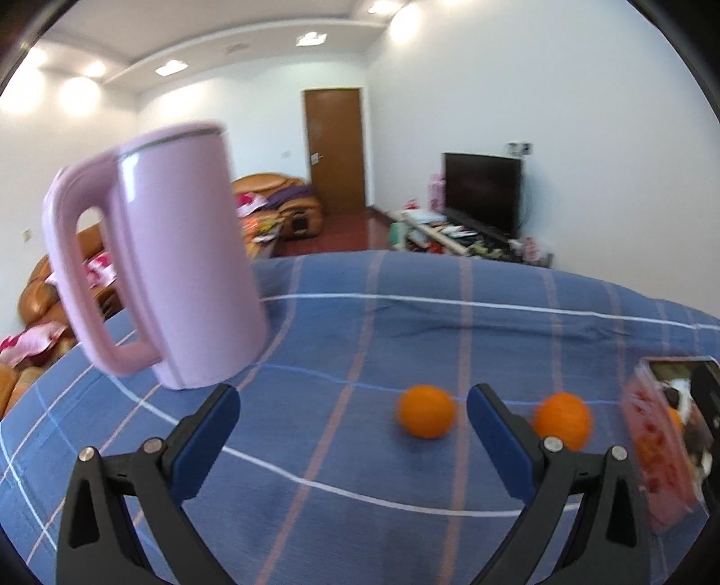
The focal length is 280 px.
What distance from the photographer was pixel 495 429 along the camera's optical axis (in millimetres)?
78

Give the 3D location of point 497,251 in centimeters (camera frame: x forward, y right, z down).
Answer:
(128.9, 76.3, -29.5)

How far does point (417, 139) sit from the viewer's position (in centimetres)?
232.1

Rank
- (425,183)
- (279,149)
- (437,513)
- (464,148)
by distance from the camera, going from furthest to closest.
(279,149)
(425,183)
(464,148)
(437,513)

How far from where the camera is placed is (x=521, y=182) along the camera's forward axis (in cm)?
113.0

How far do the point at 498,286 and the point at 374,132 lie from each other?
4039 mm

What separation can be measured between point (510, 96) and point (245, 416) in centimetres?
189.8

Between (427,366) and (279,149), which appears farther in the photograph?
(279,149)

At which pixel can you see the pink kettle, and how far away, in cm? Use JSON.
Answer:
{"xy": [180, 261], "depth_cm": 17.0}

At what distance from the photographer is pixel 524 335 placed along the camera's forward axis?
21.3cm

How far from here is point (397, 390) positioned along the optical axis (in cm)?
20.6

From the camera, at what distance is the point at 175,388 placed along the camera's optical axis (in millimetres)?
209

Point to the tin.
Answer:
(666,450)

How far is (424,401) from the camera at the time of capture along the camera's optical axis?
16.3 cm

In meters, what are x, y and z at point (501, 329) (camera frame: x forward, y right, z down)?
(0.220, 0.133, 0.019)

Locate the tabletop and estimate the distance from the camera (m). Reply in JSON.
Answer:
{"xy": [405, 324], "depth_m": 0.248}

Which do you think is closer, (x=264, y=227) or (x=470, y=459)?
(x=470, y=459)

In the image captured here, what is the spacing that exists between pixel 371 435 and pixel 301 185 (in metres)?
3.637

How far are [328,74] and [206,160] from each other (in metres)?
4.475

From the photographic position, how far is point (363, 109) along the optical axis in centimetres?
342.5
